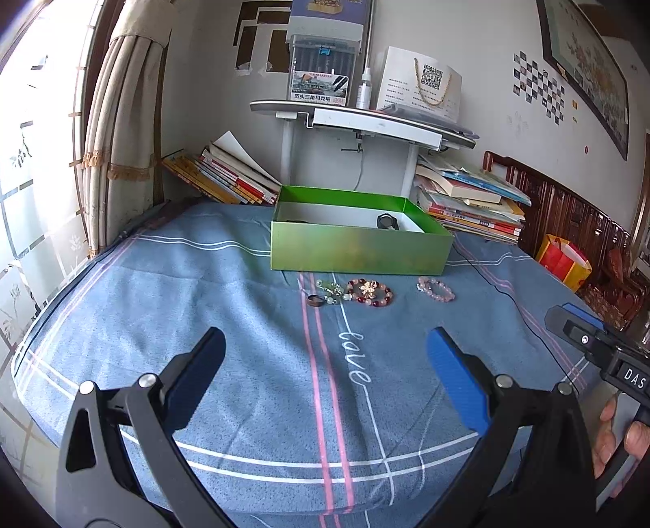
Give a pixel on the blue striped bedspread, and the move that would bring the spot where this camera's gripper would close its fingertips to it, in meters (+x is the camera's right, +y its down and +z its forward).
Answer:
(244,309), offset (-0.090, 0.023, 0.136)

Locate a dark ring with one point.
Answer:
[316, 301]

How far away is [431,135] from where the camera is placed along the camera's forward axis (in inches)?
15.68

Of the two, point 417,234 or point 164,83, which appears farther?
point 164,83

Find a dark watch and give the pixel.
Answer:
(387, 222)

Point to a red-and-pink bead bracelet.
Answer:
(370,293)

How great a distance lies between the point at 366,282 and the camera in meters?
0.344

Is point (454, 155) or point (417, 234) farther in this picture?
point (454, 155)

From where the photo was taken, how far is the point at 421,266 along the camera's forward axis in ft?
1.207

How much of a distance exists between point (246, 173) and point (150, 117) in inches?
10.24

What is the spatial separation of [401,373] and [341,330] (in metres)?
0.080

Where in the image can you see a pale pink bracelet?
(436, 288)

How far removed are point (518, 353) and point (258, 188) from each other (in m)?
0.587

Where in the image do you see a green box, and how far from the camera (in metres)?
(358, 248), 0.341 metres

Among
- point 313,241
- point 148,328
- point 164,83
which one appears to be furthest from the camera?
point 164,83

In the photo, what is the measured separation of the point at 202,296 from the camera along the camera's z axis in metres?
0.276

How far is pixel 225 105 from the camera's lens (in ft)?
1.848

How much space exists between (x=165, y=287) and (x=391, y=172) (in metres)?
0.668

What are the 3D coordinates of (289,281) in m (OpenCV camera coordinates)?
(-0.047, 0.031, 0.328)

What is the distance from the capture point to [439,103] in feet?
1.647

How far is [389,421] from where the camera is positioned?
0.168 metres

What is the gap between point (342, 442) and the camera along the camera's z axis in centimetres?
14.9

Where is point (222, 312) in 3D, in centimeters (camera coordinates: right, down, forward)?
(-11.5, 6.1, 25.9)
